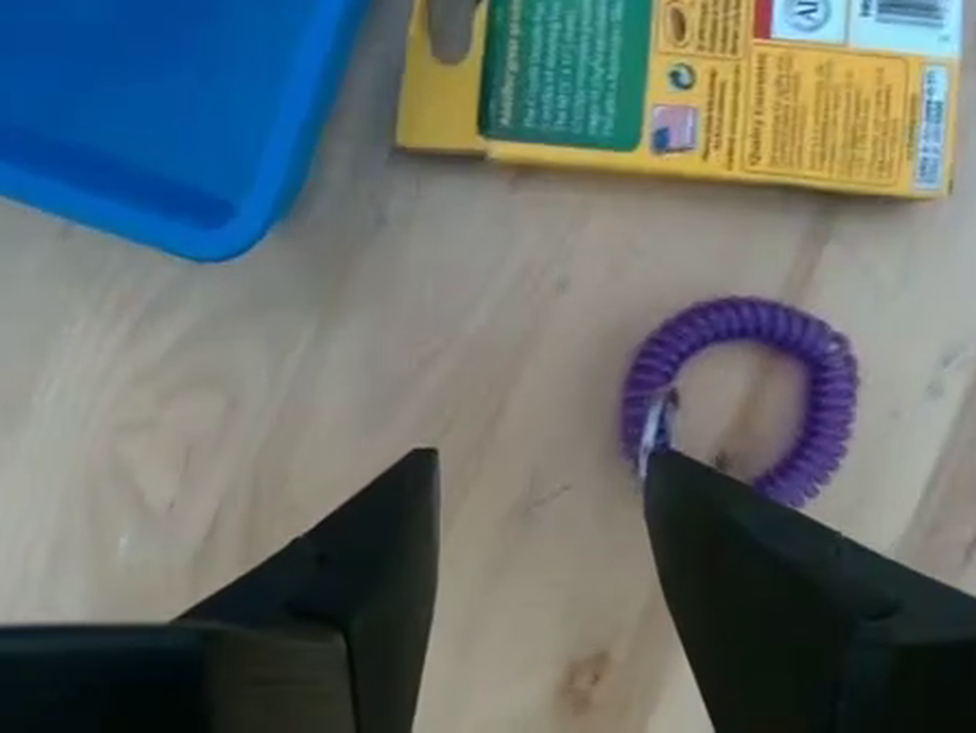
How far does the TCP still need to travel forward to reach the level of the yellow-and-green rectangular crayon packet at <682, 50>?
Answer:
Approximately 5.6 cm.
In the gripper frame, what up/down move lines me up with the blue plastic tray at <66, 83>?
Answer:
Up: 5.8 cm.
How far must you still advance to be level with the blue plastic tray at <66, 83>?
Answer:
Approximately 5.9 cm.
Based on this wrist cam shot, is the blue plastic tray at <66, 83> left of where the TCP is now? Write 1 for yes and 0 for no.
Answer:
1
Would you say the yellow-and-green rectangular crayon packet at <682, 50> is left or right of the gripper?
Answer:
Right.
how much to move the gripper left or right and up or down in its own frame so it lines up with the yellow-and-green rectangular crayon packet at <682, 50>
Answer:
Right: 3.0 cm and up: 6.4 cm.
